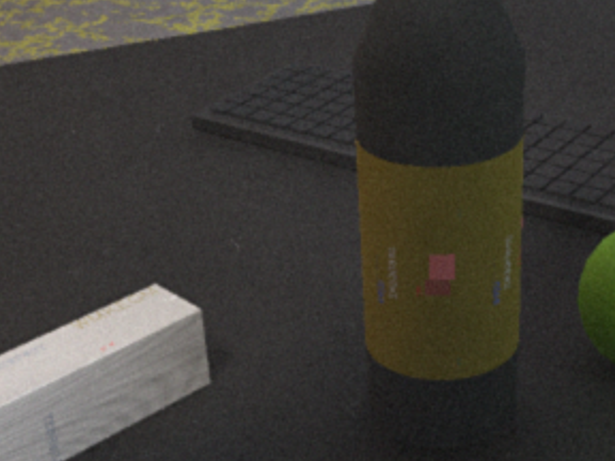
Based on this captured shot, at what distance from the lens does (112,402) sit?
2.127 ft

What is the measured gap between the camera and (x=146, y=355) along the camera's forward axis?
0.654 m

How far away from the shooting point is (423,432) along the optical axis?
2.055 feet

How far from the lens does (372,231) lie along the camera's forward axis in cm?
59.5

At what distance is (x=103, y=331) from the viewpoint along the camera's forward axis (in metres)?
0.655
